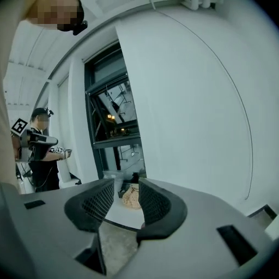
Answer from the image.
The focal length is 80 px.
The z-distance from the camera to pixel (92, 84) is 1.138 m.
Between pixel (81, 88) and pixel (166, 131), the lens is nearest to pixel (166, 131).
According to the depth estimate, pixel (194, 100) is 0.477 m from the camera.
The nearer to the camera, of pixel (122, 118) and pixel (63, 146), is pixel (122, 118).
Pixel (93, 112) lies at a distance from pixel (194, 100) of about 1.274 m.
